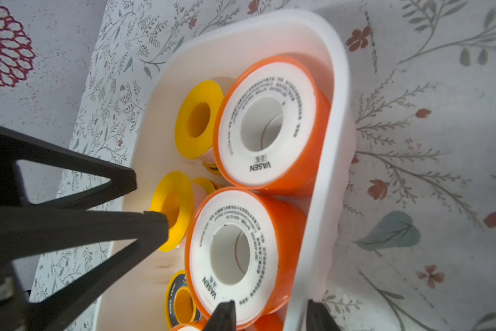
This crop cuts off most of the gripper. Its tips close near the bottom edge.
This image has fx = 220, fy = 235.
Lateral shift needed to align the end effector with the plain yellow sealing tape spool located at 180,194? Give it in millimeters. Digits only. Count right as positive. -68
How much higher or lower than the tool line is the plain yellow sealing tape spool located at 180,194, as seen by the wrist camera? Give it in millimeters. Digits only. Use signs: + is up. 10
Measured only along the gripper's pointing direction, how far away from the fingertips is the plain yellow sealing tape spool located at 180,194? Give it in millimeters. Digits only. 85
